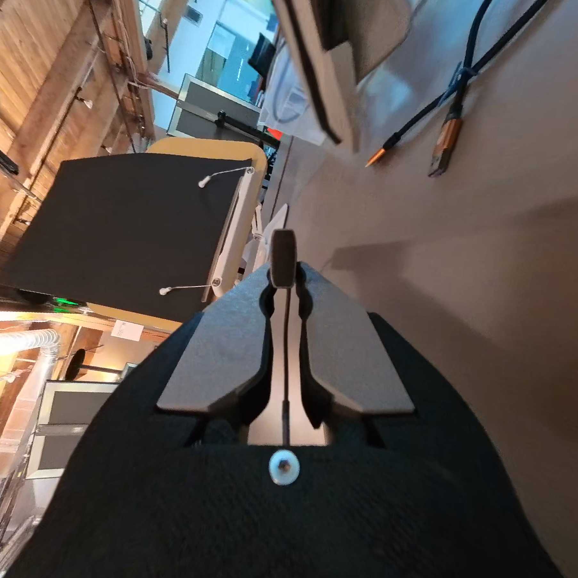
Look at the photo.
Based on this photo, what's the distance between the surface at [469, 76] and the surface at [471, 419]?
19.7 centimeters
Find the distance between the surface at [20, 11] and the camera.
279.8 centimeters
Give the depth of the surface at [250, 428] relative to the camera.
34.0 centimeters
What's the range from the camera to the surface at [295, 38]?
17.1 centimeters
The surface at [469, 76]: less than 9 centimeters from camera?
no
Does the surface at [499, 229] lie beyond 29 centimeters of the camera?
no
